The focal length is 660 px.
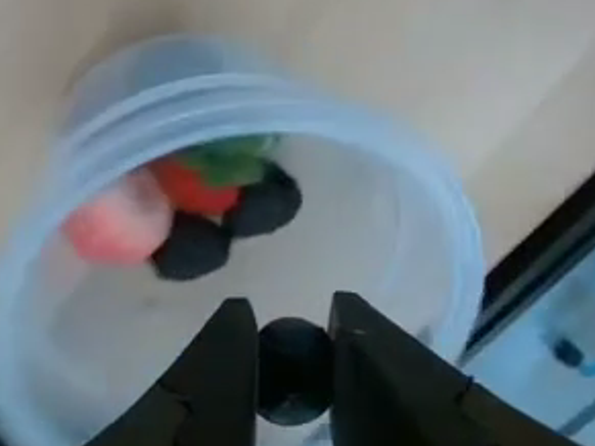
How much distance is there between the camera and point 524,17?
22.1cm

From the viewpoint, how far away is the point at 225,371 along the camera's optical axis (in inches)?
2.97

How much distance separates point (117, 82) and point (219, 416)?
0.135 m

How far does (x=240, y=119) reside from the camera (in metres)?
0.107

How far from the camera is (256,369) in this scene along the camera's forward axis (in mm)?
86

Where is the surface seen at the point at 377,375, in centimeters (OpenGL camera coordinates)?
(0.9, -1.7, -7.7)

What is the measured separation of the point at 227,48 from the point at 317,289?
4.10 inches

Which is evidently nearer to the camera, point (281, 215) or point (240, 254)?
point (281, 215)

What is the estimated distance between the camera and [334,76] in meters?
0.210

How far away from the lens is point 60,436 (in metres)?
0.137

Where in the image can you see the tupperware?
(225, 277)

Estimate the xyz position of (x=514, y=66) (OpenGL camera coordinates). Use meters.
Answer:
(0.071, 0.052, -0.231)

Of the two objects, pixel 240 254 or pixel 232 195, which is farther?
pixel 240 254

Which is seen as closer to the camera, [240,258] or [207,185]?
[207,185]

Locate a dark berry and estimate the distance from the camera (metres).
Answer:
[291,375], 0.093 metres

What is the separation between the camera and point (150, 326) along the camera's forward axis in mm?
243

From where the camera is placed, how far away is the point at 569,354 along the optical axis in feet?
5.747

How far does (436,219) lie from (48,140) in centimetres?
11.4

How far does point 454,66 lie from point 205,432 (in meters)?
0.186
